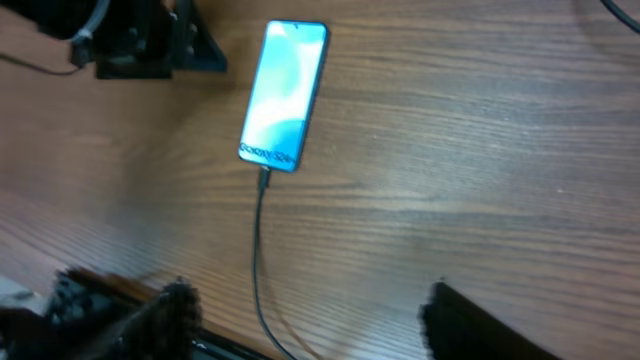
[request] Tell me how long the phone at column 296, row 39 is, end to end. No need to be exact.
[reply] Lengthwise, the phone at column 296, row 39 comes in at around 16cm.
